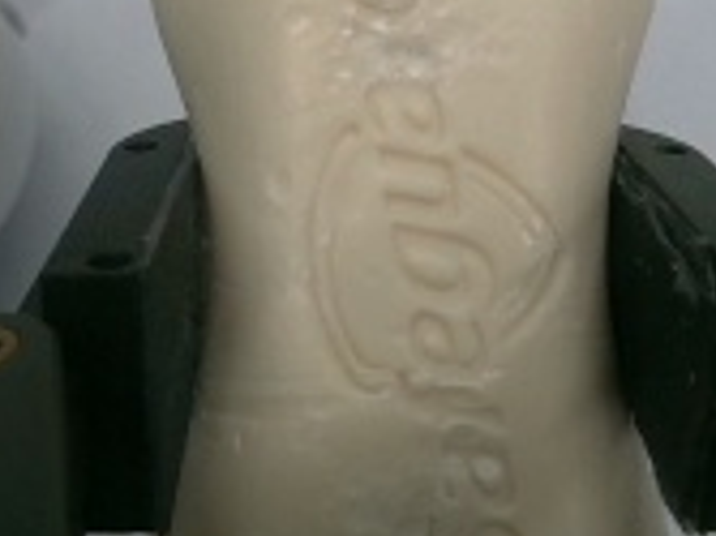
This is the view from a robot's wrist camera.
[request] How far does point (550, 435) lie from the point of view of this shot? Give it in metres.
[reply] ~0.08m
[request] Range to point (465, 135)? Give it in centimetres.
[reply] ~8cm
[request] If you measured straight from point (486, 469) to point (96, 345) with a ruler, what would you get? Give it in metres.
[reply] ~0.03m
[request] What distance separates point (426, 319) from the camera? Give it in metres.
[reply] ~0.08m
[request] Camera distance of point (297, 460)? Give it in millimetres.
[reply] ~77mm
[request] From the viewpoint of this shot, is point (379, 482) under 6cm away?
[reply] nope
